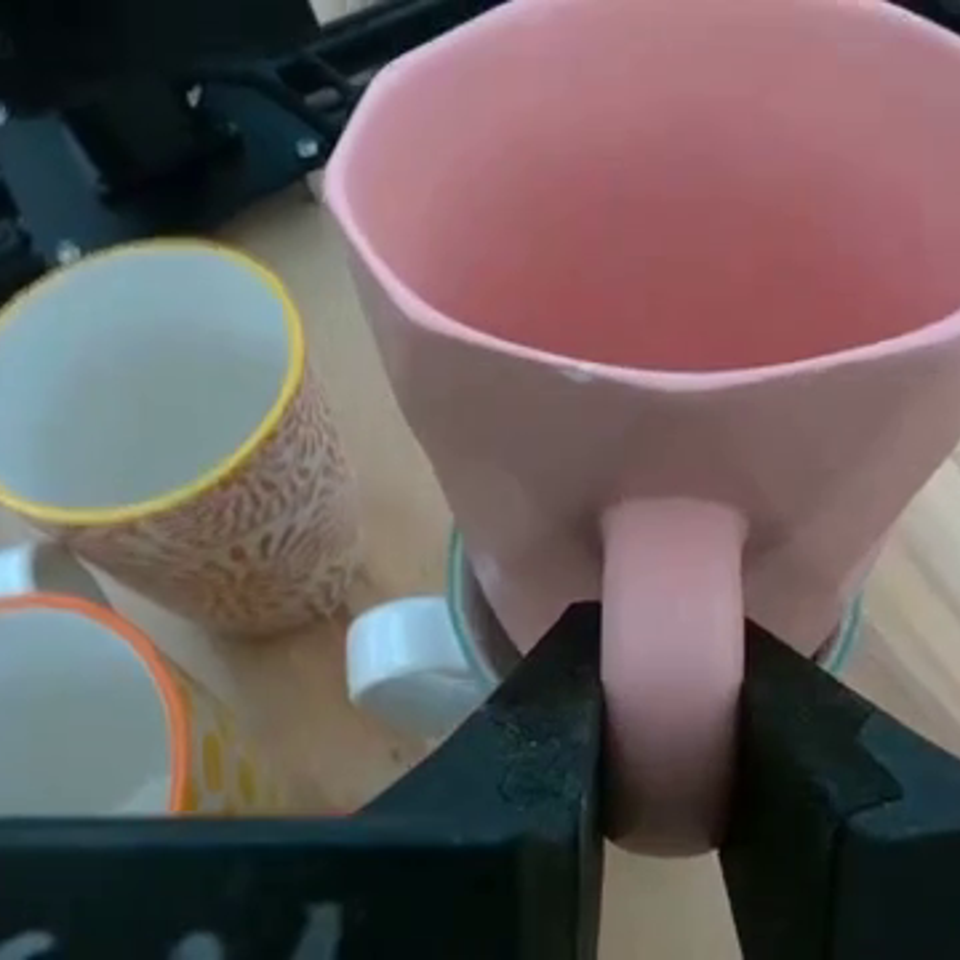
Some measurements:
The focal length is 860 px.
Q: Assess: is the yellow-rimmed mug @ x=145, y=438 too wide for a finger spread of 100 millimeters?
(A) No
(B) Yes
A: (A) No
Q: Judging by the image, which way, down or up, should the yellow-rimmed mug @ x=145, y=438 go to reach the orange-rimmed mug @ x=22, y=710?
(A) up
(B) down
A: (B) down
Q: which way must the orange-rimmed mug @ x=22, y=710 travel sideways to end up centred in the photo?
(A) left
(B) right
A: (B) right
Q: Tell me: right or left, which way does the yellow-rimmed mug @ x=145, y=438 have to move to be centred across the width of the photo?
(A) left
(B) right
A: (B) right
